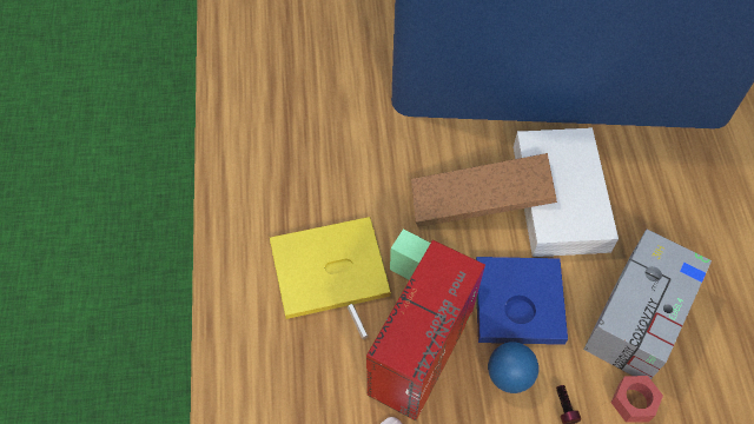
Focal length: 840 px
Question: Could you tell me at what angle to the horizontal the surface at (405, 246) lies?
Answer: 1 degree

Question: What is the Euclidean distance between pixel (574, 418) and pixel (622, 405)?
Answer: 0.04 metres

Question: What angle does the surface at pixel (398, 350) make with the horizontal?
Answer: 0 degrees

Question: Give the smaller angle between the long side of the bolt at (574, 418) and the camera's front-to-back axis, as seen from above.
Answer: 13 degrees

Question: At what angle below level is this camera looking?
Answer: 60 degrees

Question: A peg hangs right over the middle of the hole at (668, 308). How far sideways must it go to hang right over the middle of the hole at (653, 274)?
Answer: 0.03 metres

